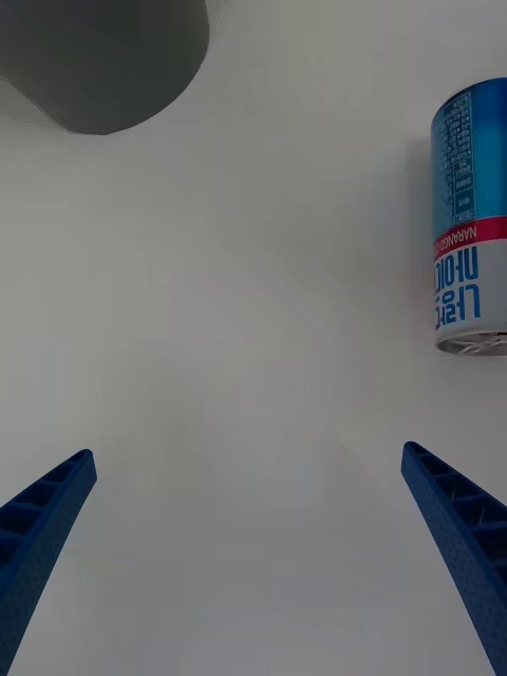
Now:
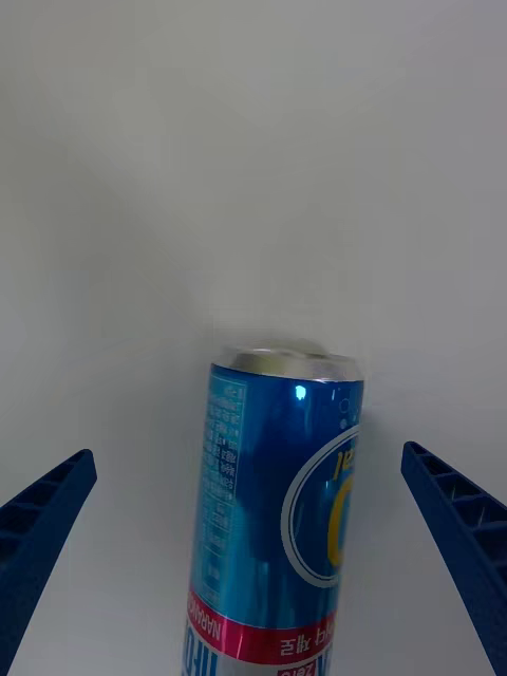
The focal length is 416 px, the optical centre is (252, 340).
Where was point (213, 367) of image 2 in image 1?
[439, 108]
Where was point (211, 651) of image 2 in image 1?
[471, 246]
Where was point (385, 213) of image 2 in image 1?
out of view
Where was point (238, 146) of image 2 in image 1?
[418, 49]
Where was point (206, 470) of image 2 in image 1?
[444, 159]
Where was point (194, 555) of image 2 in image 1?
[443, 213]
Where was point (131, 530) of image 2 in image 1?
[375, 264]
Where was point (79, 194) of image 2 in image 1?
[321, 90]
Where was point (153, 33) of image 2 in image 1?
[358, 10]
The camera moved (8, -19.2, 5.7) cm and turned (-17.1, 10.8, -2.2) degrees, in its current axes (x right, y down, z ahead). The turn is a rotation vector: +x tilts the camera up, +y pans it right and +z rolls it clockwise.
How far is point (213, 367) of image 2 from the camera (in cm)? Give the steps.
Same point in image 1: (439, 108)
Lens distortion: small
Corrected for the turn = (439, 108) rotated by (17.1, -10.8, 2.2) degrees = (396, -57)
Shift in y = -57 − 367 = -424 px
Pixels from centre = -57 − 340 = -397 px
Depth = (focal length × move down − pixels from centre × move ahead) ÷ shift = (416 × (-19.2) − (-397) × 5.7) ÷ (-424) = (-7987.2 − (-2262.9)) ÷ (-424) = -5724.3 ÷ (-424) = 13.5 cm
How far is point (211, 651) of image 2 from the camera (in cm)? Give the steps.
Same point in image 1: (471, 246)
Lens distortion: small
Corrected for the turn = (471, 246) rotated by (17.1, -10.8, 2.2) degrees = (403, 124)
Shift in y = 124 − 651 = -527 px
Pixels from centre = 124 − 340 = -216 px
Depth = (focal length × move down − pixels from centre × move ahead) ÷ shift = (416 × (-19.2) − (-216) × 5.7) ÷ (-527) = (-7987.2 − (-1231.2)) ÷ (-527) = -6756 ÷ (-527) = 12.8 cm
